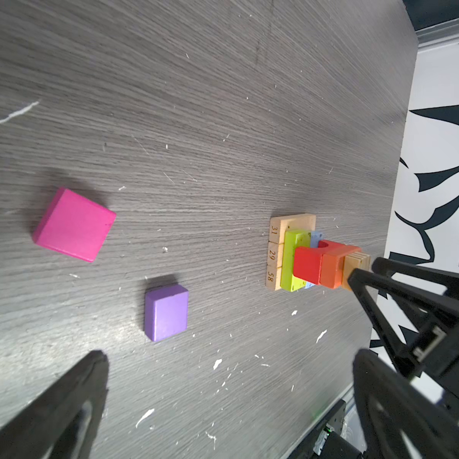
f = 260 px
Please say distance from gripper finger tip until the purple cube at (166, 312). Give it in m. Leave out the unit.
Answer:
0.099
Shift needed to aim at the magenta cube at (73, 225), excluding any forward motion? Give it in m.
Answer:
left by 0.080; up by 0.024
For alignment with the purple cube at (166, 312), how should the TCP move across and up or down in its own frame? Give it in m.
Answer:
left by 0.042; down by 0.050
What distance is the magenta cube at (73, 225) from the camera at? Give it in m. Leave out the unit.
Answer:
0.135
